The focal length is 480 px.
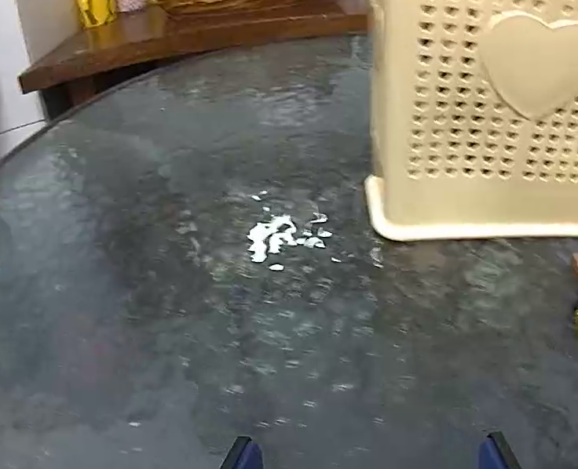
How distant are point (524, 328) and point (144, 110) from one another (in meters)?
0.38

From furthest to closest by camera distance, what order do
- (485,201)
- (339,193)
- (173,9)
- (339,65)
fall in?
1. (173,9)
2. (339,65)
3. (339,193)
4. (485,201)

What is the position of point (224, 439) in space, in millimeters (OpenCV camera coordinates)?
(-25, 74, 164)

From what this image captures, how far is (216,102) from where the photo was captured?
16.77 inches

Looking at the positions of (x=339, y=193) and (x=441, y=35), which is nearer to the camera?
(x=441, y=35)

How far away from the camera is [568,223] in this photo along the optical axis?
0.23 meters

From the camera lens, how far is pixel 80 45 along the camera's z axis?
0.79 meters

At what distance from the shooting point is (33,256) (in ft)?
0.89

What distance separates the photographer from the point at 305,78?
1.497 feet

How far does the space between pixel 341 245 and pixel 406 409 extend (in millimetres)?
100

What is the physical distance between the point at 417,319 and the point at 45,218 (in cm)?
25.4

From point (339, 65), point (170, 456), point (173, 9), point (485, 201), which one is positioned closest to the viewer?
point (170, 456)

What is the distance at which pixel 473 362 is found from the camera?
0.18m

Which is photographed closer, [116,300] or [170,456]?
[170,456]

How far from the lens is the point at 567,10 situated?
161 millimetres

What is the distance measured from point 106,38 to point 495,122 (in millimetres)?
785

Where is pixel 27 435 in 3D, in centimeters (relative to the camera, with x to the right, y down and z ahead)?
(-11.6, 7.8, 17.2)

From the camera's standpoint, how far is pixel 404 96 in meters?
0.19

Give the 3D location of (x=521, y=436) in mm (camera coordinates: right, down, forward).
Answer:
(83, 72, 149)

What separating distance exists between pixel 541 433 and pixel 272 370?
0.11 meters

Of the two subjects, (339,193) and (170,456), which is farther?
(339,193)

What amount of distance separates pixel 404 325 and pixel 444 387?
35 mm

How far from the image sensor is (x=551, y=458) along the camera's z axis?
14.0 centimetres
